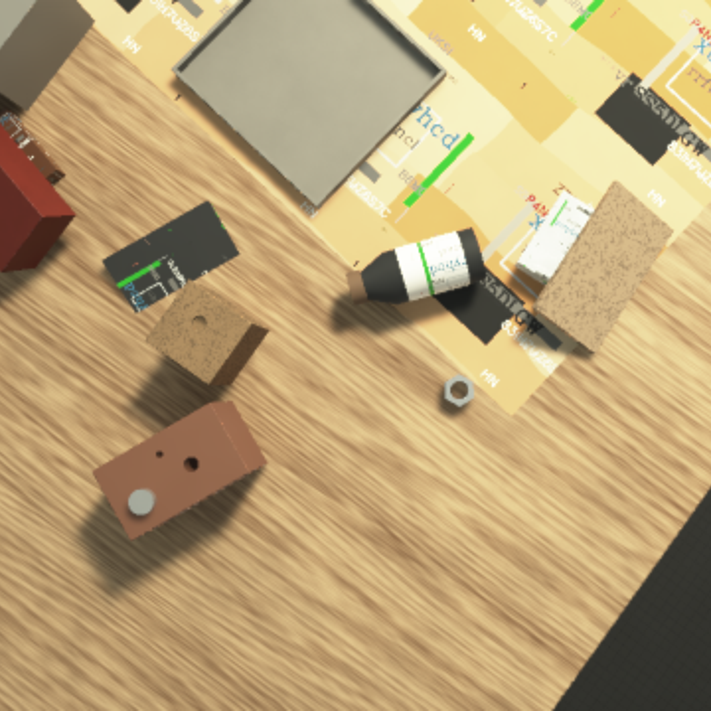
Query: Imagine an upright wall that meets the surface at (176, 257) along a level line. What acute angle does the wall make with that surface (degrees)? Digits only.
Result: 77
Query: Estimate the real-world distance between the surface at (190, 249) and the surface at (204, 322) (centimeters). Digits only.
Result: 10.1
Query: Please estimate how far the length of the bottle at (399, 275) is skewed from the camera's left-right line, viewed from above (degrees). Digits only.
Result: 16
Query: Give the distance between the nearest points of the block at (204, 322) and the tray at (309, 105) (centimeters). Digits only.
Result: 11.8
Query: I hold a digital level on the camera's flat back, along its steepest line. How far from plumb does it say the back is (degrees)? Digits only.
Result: 84
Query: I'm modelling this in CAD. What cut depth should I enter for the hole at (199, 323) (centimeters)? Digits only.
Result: 0.4
